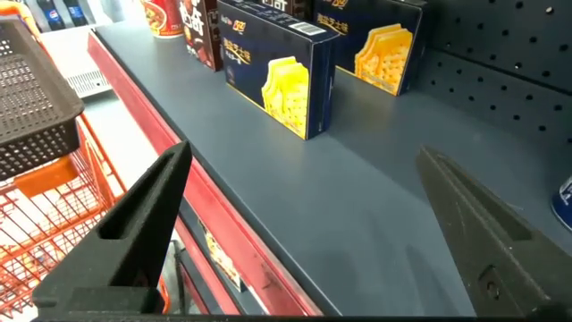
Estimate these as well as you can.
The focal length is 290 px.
Prompt: Depth estimate for the spot at pixel (532, 55), please.
Response: 26.5 cm

Prompt: Is it more than 10 cm from the camera to the spot at pixel (391, 209)? Return a boolean.
Response: true

Prompt: Please compute the straight-line distance between the spot at pixel (284, 208) and the spot at pixel (273, 126).
Response: 11.5 cm

